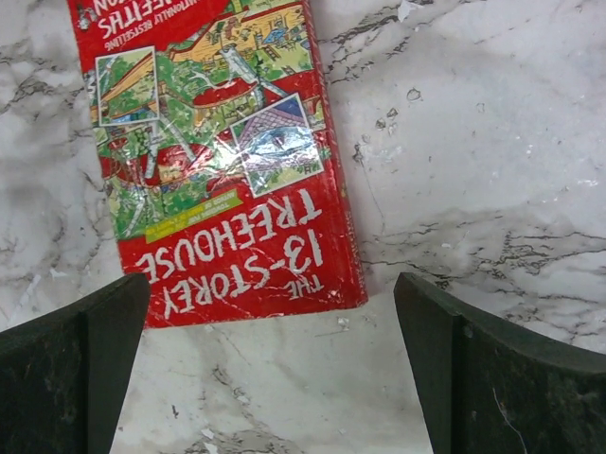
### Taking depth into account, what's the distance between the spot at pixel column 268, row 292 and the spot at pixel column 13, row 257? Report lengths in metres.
roughly 0.226 meters

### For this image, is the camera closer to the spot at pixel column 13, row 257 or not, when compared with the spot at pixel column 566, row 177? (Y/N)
N

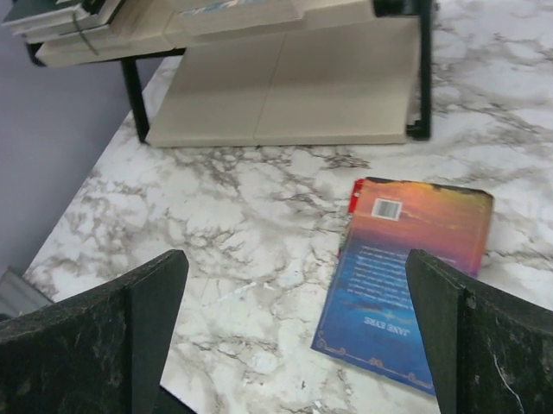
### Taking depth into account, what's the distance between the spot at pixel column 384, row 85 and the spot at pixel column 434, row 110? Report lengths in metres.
roughly 0.077 meters

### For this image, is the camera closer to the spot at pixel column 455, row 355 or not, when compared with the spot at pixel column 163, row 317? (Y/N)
Y

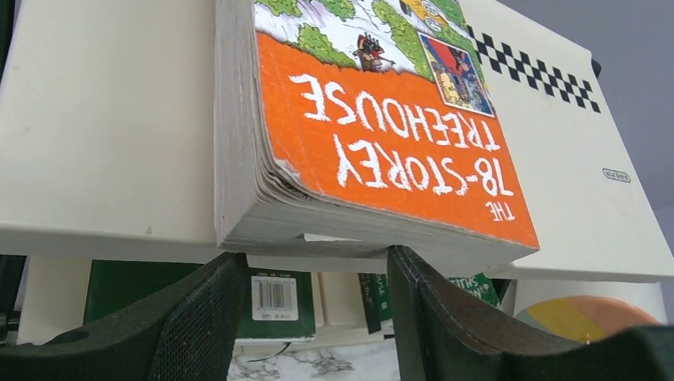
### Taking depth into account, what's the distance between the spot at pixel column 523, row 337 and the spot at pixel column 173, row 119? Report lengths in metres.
roughly 0.141 meters

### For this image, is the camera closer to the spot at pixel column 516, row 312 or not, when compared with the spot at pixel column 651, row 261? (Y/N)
N

